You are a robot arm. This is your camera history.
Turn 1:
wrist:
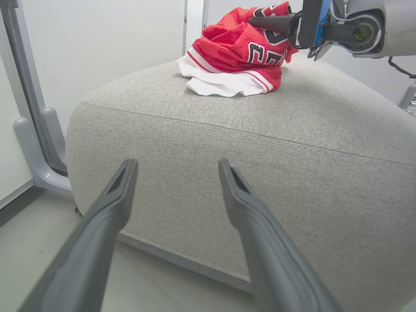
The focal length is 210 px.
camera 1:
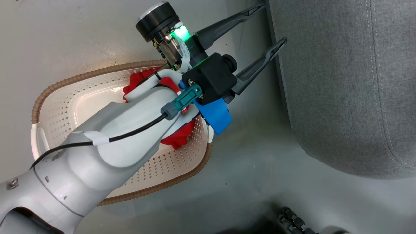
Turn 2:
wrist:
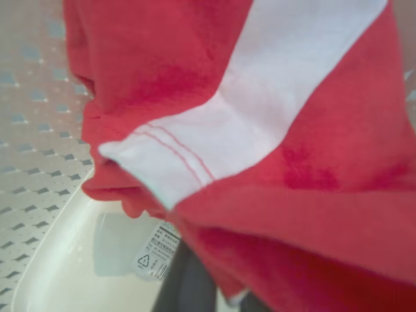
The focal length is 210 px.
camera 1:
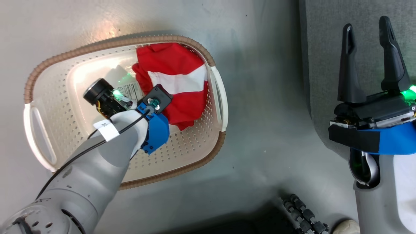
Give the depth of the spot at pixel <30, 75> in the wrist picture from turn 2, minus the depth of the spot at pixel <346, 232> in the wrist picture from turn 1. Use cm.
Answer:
-14.1 cm
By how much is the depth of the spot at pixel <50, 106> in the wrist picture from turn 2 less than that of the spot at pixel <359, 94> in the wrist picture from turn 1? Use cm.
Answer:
22.2 cm
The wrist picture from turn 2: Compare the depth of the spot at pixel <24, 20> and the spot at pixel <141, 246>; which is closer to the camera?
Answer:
The spot at pixel <24, 20>
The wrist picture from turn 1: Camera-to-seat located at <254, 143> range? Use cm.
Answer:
24.6 cm
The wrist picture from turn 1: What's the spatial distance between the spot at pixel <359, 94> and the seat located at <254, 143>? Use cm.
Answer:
21.6 cm
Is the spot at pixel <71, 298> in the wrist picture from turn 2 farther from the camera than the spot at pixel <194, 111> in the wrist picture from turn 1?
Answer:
No
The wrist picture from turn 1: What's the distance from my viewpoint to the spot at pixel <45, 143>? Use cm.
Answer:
52.7 cm
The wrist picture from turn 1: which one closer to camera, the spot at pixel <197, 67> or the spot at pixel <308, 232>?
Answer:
The spot at pixel <308, 232>
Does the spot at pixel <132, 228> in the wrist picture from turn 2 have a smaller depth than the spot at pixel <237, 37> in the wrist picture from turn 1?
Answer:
Yes
